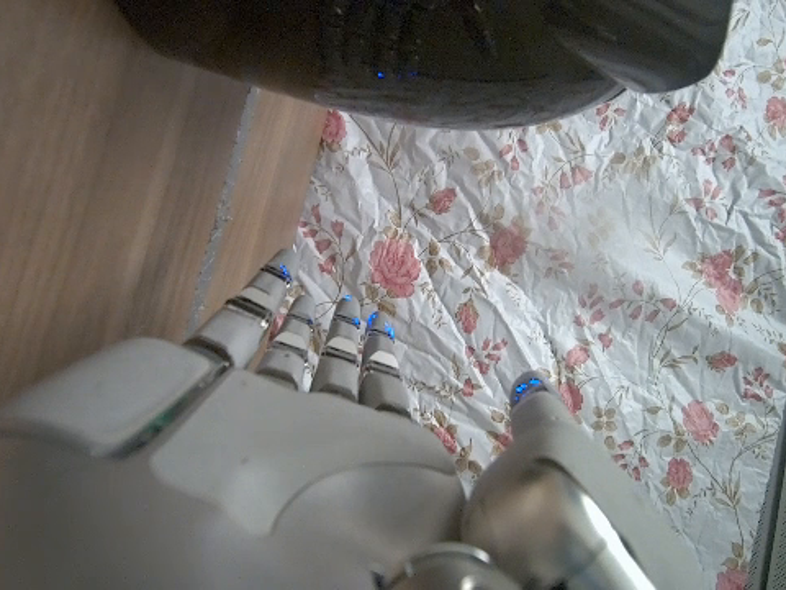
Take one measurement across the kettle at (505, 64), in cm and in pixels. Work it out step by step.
Actual span ≈ 18.7 cm
Edge pixels: (194, 64), (714, 64)
Span in pixels = 714 - 194 = 520 px
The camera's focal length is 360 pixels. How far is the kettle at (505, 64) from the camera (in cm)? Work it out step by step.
Distance = focal length * actual span / span in pixels = 360 * 18.7 / 520 = 12.9 cm
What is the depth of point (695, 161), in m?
0.552
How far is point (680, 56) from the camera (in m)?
0.112
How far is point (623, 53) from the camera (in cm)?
11.5
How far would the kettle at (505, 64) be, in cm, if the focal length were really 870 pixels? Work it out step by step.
Distance = focal length * actual span / span in pixels = 870 * 18.7 / 520 = 31.3 cm
